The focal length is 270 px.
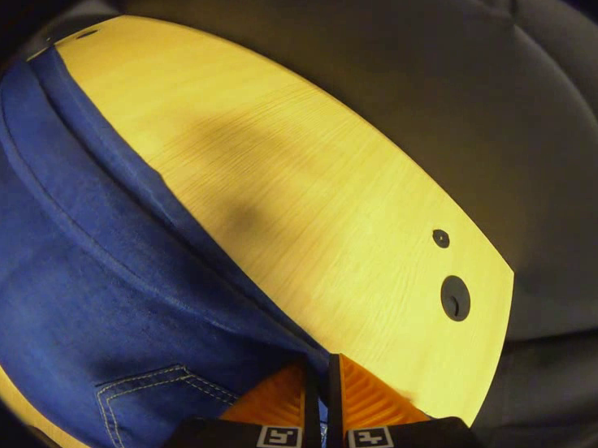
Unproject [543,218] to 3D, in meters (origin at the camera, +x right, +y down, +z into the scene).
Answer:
(0.291, -0.017, 0.209)

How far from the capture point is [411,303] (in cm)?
20.7

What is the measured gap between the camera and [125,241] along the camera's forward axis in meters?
0.132

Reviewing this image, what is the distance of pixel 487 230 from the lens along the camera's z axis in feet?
0.974

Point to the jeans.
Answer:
[68,271]

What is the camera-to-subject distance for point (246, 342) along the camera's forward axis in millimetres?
129

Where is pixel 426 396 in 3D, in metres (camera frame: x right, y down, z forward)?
(0.116, 0.180, 0.168)

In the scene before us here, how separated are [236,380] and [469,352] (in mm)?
256

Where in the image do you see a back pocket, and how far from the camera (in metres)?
(158, 401), 0.097 metres

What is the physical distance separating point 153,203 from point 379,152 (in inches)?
9.39

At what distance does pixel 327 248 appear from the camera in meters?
0.196

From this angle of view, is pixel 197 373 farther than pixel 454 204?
No

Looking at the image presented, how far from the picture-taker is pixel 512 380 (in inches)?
12.40

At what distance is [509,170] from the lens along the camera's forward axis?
20.4 cm

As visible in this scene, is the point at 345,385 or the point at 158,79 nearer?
the point at 345,385

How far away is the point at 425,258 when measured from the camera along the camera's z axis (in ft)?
0.786

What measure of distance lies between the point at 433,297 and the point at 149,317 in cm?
24.2

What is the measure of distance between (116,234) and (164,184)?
5.2 cm
